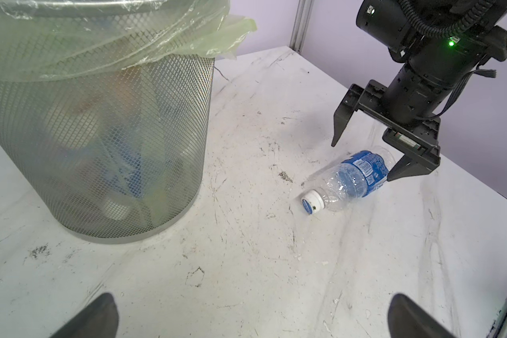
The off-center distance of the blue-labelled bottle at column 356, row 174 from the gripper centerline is 16 cm to the right.
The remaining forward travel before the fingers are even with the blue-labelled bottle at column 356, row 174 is 30 cm.
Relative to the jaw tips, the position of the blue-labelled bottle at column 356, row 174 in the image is higher.
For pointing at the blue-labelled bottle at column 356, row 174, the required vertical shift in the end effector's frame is down.
